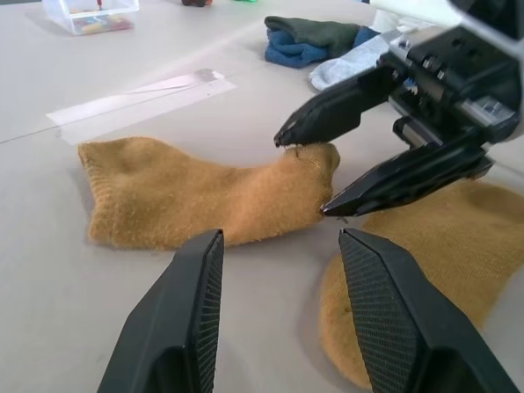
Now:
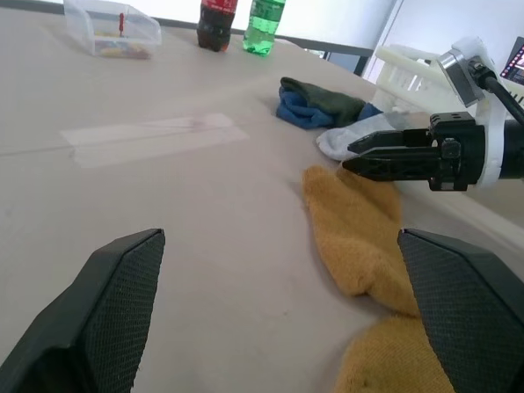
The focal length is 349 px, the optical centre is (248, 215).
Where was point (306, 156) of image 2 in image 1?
[298, 96]
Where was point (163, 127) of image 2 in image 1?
[147, 92]
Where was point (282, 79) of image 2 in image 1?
[266, 19]
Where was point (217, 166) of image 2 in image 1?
[203, 120]
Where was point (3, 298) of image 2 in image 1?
[4, 270]
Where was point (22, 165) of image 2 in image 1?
[13, 151]
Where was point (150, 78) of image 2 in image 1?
[133, 47]
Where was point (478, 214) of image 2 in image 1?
hidden
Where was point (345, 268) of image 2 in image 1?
hidden
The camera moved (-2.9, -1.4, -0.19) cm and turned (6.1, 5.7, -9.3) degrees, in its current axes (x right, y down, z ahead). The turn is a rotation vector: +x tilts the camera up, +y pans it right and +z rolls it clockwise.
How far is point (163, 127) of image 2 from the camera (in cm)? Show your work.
In image 1: (147, 92)
Lens distortion: small
Without the rotation = (147, 92) rotated by (-6.1, -5.7, 9.3) degrees = (131, 112)
Shift in x = 131 − 163 = -32 px
Pixels from centre = 131 − 248 = -117 px
Depth = (focal length × move right − pixels from centre × move ahead) / shift = (349 × (-2.9) − (-117) × (-0.19)) / (-32) = (-1012.1 − 22.23) / (-32) = -1034.33 / (-32) = 32.3 cm
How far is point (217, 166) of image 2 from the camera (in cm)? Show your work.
In image 1: (203, 120)
Lens distortion: small
Without the rotation = (203, 120) rotated by (-6.1, -5.7, 9.3) degrees = (182, 149)
Shift in x = 182 − 217 = -35 px
Pixels from centre = 182 − 248 = -66 px
Depth = (focal length × move right − pixels from centre × move ahead) / shift = (349 × (-2.9) − (-66) × (-0.19)) / (-35) = (-1012.1 − 12.54) / (-35) = -1024.64 / (-35) = 29.3 cm
